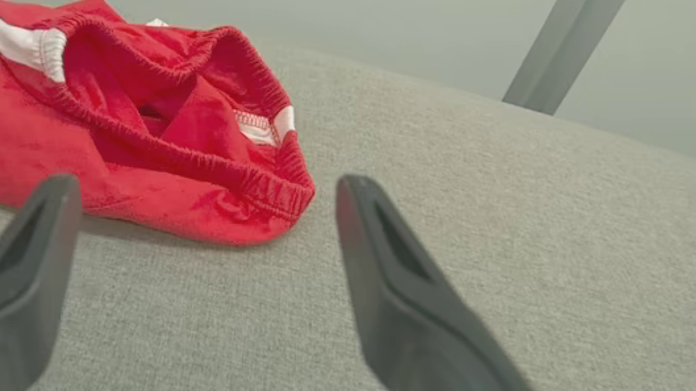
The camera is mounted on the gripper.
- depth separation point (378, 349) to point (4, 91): 18 cm
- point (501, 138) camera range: 50 cm
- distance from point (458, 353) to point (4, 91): 27 cm
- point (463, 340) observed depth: 8 cm
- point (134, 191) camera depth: 27 cm
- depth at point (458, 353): 8 cm
